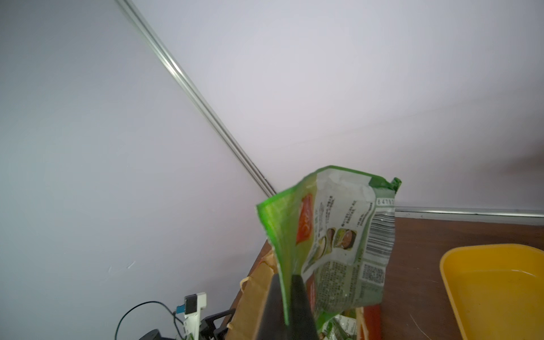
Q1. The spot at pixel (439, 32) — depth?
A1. 11.5in

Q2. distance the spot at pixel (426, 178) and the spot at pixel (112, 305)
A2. 33.9in

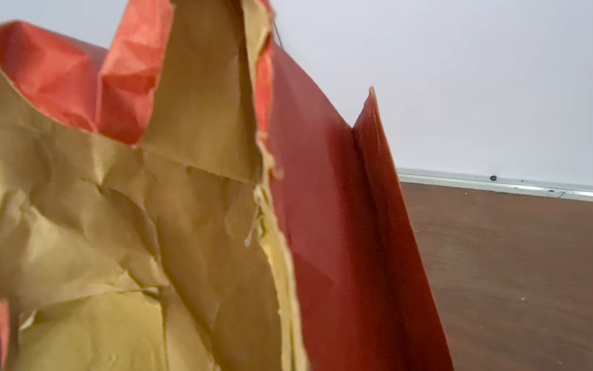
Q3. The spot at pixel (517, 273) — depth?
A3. 18.6in

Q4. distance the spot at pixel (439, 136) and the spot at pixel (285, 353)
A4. 23.1in

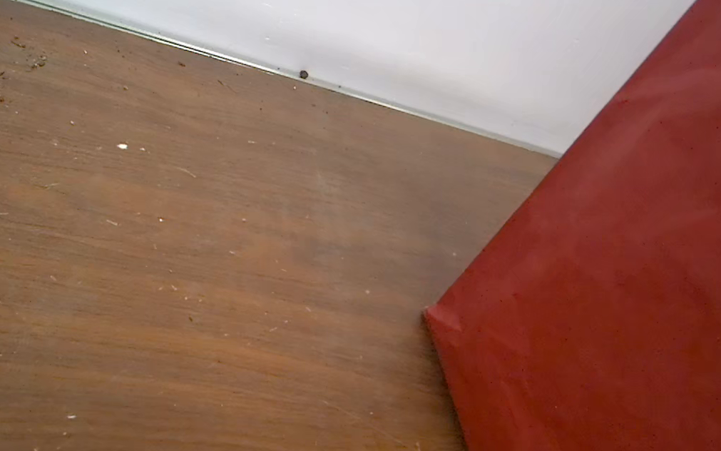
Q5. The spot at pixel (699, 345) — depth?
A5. 6.8in

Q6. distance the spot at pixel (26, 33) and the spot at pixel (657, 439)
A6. 16.8in

